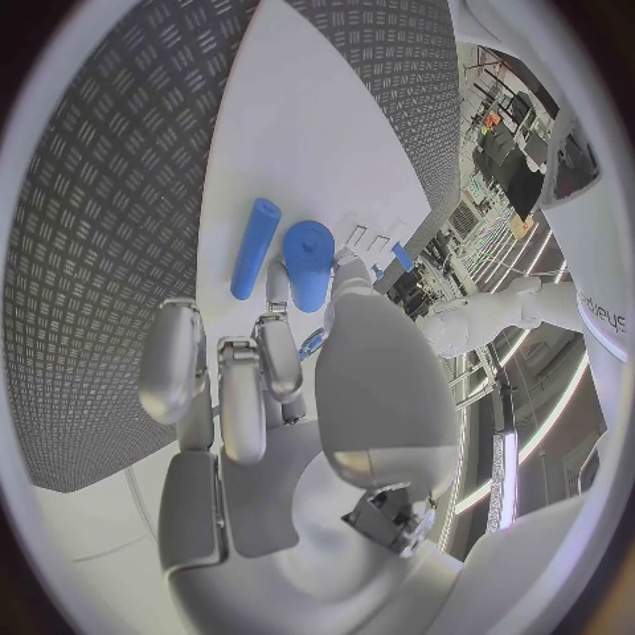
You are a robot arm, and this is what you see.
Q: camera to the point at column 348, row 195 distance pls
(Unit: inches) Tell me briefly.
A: Somewhere near 4.7 in.
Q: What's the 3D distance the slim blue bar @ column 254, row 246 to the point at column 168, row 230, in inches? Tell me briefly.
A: roughly 1.6 in
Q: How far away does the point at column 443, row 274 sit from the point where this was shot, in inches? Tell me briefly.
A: It's 26.3 in away.
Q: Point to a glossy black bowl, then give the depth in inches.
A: I can't answer that: there isn't a glossy black bowl in the photo.
